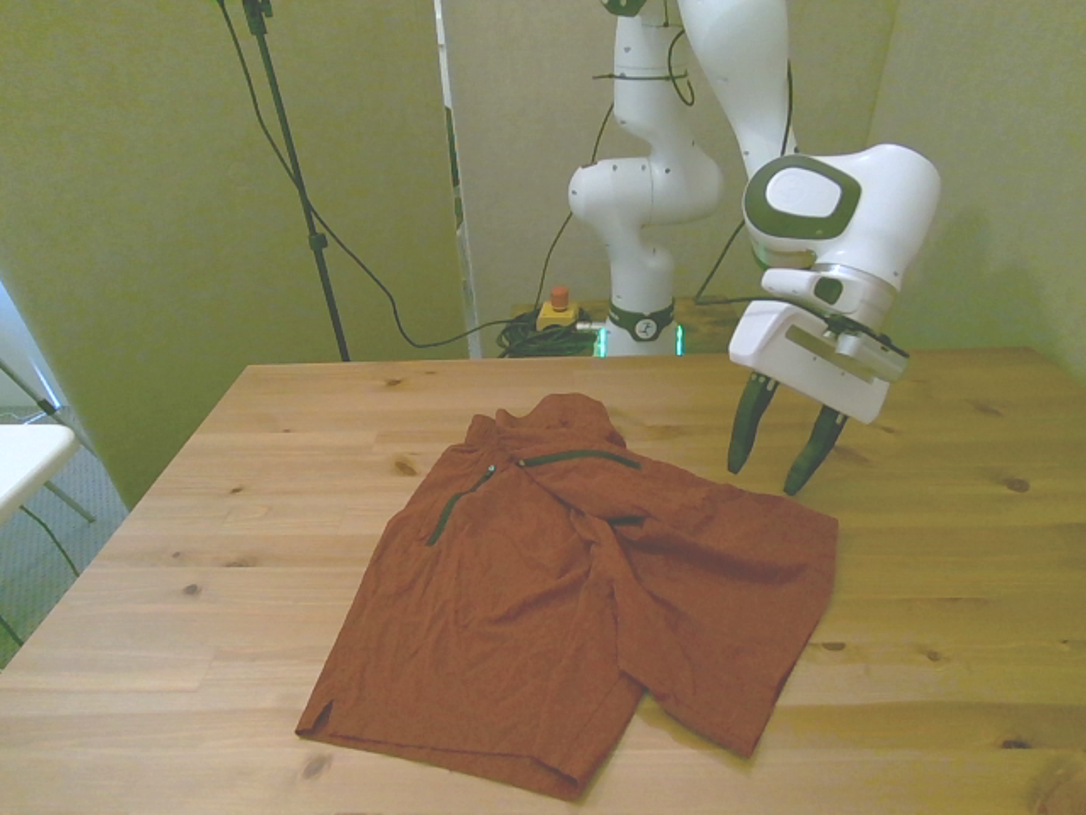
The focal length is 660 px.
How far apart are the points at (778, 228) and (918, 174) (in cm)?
13.0
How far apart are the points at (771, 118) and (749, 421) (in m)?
0.374
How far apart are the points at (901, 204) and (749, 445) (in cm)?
26.3
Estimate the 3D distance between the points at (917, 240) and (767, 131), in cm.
23.7
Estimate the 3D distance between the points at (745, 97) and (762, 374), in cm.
34.2
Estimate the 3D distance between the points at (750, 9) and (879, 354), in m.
0.378
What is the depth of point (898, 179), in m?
0.618
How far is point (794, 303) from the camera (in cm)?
61.1
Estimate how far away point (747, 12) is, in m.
0.683
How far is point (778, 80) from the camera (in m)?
0.743
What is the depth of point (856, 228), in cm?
63.0
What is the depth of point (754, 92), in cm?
75.0
